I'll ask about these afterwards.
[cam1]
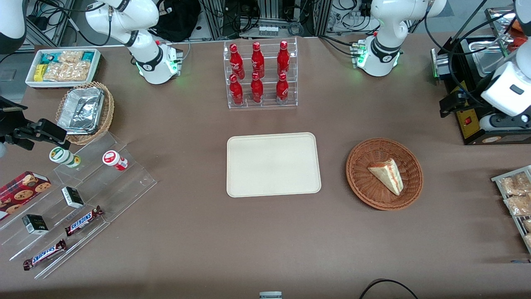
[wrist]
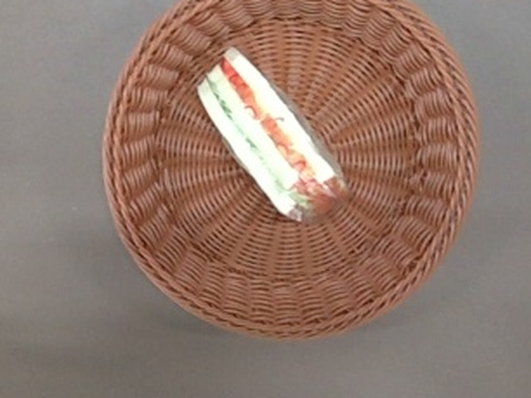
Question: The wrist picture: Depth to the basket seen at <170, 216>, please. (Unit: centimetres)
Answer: 58.3

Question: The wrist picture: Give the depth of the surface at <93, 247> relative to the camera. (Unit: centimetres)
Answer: 60.1

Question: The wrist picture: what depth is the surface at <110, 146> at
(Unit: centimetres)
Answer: 53.0

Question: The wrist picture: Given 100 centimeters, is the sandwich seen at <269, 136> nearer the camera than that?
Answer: yes

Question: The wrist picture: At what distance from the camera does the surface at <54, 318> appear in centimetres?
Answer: 61.2

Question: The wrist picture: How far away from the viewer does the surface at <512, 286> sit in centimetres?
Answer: 61.1

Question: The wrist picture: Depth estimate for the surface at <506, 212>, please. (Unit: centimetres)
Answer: 60.0

